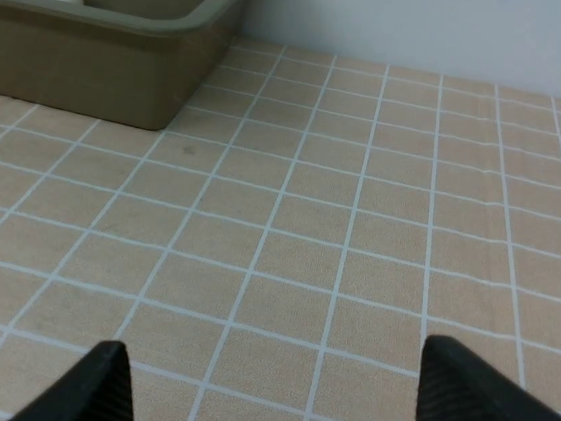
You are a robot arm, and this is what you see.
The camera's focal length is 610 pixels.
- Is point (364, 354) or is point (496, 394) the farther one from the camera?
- Point (364, 354)
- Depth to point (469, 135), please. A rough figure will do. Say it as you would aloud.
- Forty-nine centimetres
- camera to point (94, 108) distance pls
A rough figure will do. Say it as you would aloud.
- Forty-four centimetres
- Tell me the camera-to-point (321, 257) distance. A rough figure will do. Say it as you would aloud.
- Thirty-five centimetres
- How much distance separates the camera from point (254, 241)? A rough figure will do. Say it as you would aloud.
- Thirty-six centimetres
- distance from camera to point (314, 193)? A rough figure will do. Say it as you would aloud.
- Forty centimetres
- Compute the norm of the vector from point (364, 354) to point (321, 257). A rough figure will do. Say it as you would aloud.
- Seven centimetres
